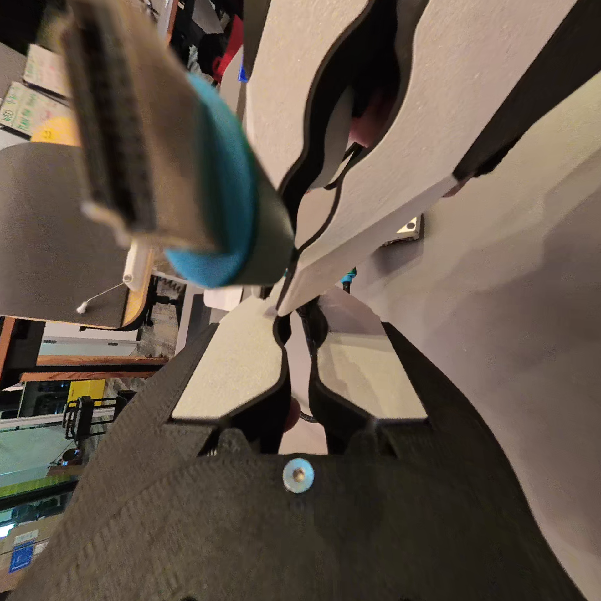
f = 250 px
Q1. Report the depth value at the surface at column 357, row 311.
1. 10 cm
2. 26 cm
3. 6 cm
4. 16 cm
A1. 1.

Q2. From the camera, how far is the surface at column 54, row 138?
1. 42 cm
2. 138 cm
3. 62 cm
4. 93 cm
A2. 1.

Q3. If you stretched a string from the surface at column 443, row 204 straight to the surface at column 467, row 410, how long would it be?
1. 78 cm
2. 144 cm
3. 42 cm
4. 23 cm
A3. 4.

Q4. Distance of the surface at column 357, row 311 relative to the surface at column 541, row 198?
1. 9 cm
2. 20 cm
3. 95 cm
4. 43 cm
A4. 2.

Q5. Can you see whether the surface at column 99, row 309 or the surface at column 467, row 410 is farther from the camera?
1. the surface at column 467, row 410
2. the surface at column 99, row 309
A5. 2.

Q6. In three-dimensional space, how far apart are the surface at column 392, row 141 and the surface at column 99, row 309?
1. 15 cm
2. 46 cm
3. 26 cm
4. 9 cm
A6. 2.

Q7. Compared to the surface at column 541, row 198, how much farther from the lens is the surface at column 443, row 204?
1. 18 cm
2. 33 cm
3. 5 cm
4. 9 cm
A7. 3.

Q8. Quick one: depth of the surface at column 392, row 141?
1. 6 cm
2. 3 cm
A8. 1.

